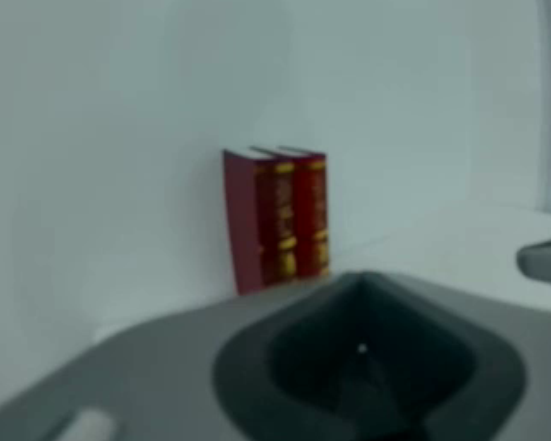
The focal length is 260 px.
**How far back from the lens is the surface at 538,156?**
578 mm

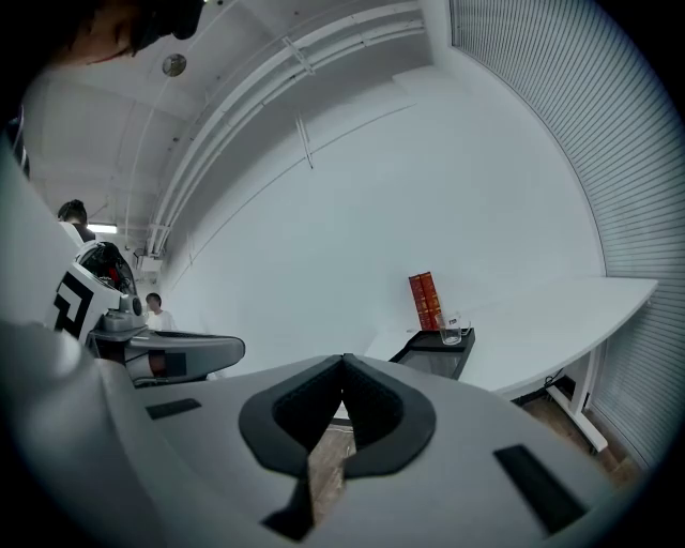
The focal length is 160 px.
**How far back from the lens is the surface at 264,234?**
1283 mm

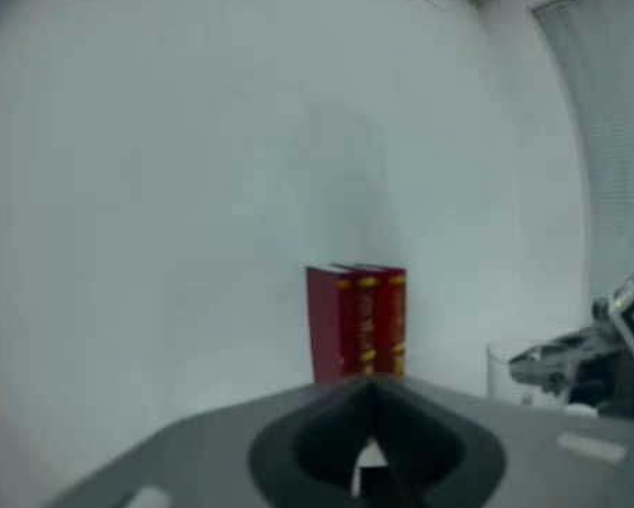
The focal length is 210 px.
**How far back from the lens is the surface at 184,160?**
336 mm

